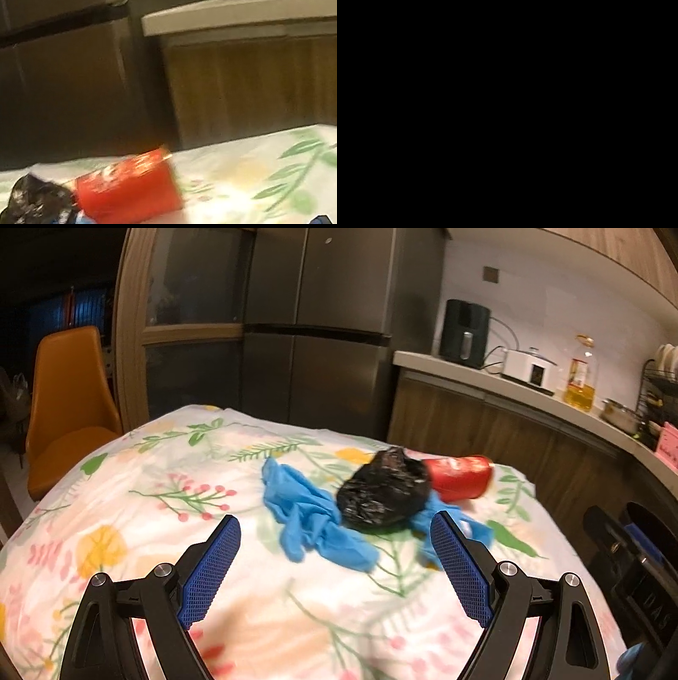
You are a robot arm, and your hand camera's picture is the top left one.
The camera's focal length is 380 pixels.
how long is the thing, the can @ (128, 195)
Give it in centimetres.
8.4
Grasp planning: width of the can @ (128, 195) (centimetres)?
5.6
